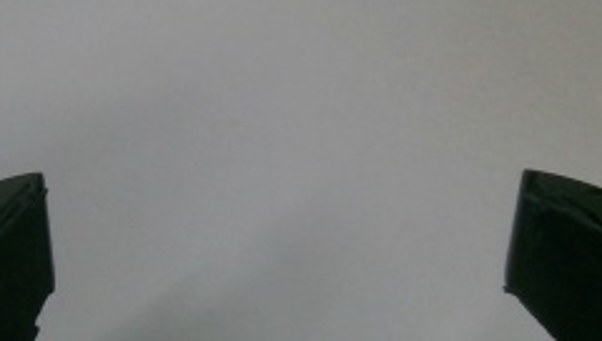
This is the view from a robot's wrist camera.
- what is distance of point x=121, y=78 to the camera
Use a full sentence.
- In camera coordinates, point x=121, y=78 has a depth of 18.8 cm.
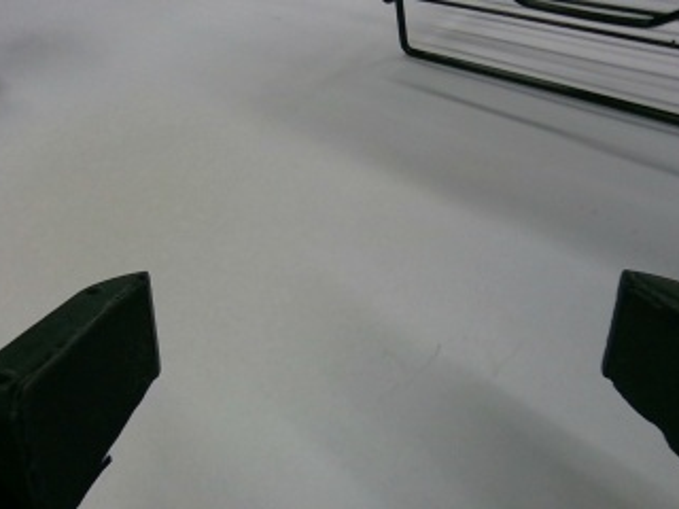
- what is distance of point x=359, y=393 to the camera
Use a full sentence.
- In camera coordinates, point x=359, y=393 has a depth of 14.6 cm.
